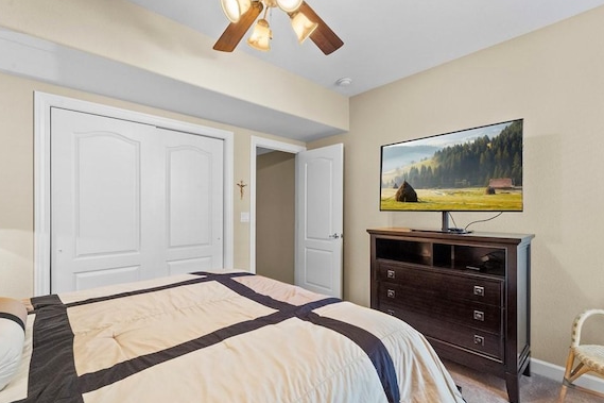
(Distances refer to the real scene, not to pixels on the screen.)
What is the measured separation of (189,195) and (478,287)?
8.80 ft

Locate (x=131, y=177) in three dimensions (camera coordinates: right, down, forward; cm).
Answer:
(-158, -22, 260)

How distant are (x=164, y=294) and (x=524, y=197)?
267 centimetres

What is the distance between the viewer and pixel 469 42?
2.47 meters

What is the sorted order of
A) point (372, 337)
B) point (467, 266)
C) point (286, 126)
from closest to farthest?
point (372, 337) → point (467, 266) → point (286, 126)

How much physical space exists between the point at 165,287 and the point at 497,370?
7.22 ft

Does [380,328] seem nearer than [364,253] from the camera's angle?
Yes

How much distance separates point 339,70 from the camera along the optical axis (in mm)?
2905

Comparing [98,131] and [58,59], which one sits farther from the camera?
[98,131]

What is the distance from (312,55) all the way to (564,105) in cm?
196

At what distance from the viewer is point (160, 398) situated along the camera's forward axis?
2.29ft

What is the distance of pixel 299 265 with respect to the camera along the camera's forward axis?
3.85 meters

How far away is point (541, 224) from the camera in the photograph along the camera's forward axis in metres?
2.26

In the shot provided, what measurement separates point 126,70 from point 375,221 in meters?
2.68

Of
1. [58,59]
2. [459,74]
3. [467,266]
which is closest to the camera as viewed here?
[58,59]

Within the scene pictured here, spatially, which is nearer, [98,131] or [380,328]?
[380,328]

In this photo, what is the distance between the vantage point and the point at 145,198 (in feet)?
8.80

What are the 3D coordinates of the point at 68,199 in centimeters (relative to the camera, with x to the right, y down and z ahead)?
(-189, -2, 225)

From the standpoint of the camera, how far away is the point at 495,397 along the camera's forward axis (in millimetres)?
1936

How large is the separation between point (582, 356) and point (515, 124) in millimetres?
1483

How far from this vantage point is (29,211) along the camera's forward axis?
2059 millimetres

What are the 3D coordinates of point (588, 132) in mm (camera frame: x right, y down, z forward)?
(1986, -477, 2097)

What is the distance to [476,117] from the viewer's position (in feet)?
8.60
